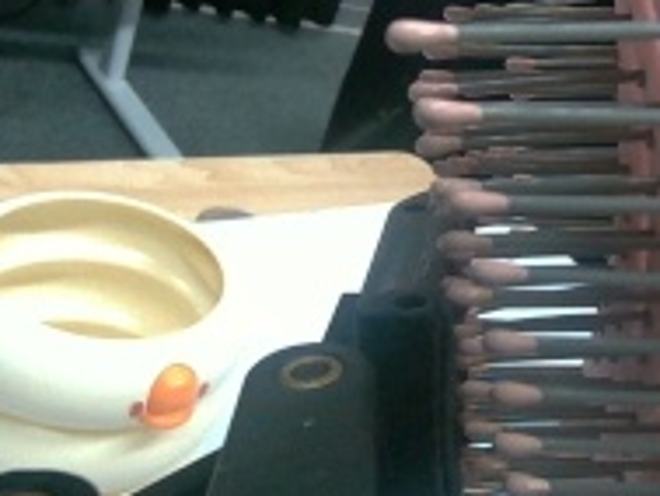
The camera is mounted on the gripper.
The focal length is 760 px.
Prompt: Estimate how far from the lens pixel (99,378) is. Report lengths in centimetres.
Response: The depth is 24.5cm.

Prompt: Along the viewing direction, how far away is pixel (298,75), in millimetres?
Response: It's 2329mm away.

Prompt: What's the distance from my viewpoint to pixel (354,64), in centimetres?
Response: Around 157.6cm.

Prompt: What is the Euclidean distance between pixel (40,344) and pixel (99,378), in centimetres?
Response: I'd say 1.9cm.

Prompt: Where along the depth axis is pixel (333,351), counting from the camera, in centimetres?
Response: It's roughly 8.0cm from the lens.

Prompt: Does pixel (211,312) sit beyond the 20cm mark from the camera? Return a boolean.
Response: true

